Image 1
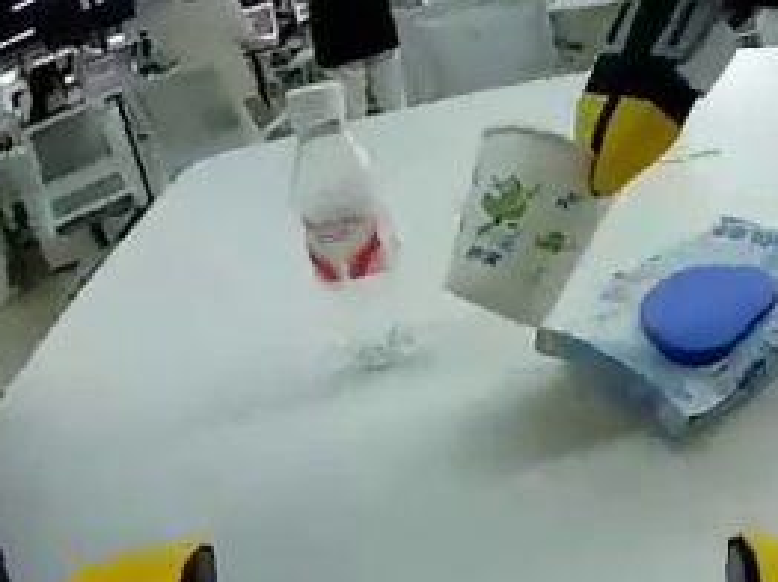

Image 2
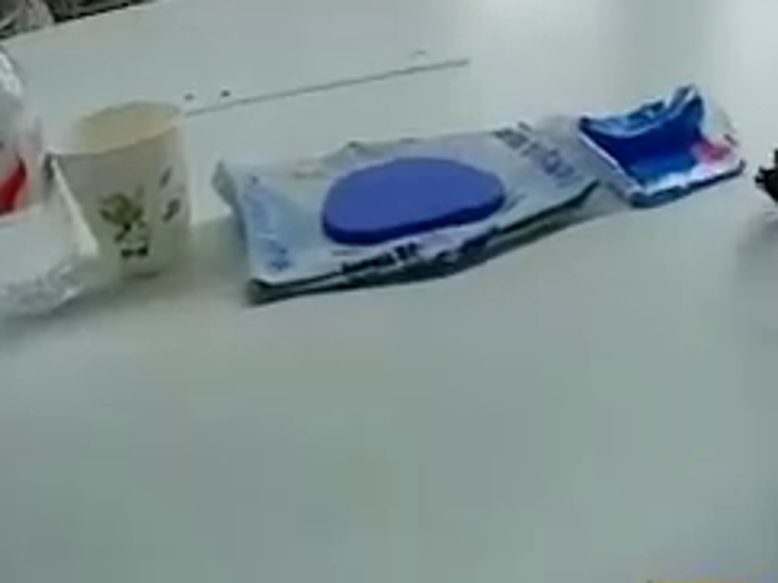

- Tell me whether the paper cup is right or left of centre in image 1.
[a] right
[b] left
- a
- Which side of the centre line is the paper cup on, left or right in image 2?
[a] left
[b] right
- a
